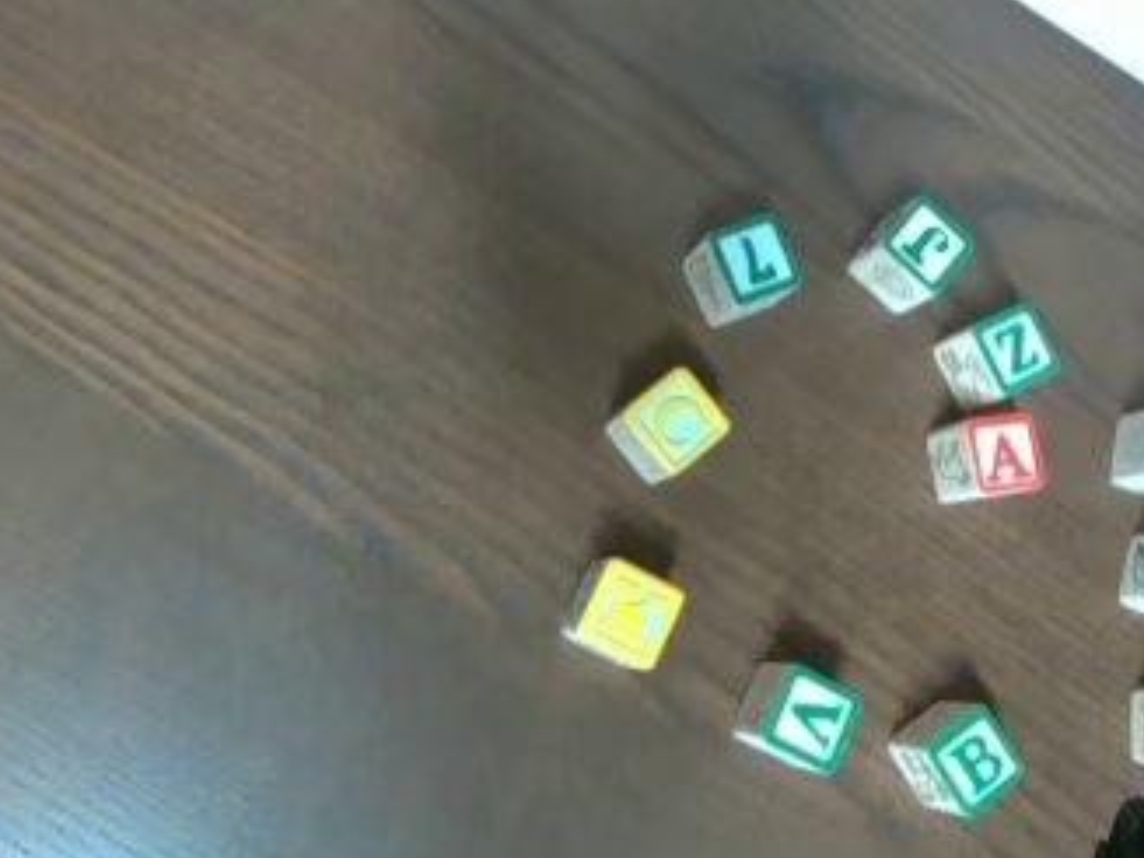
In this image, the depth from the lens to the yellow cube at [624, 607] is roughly 39.9 centimetres.
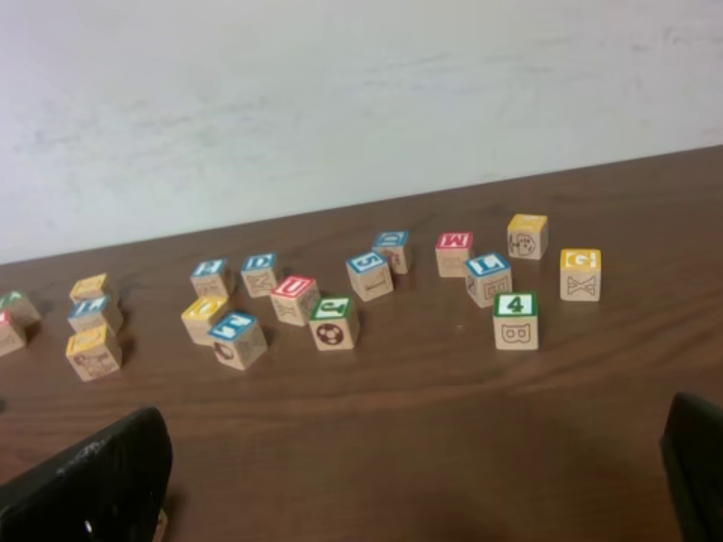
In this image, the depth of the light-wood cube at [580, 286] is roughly 38.0 centimetres.
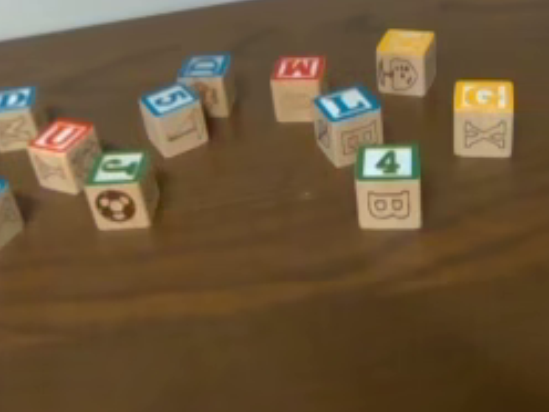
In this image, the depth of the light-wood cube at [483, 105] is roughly 37.5 centimetres.
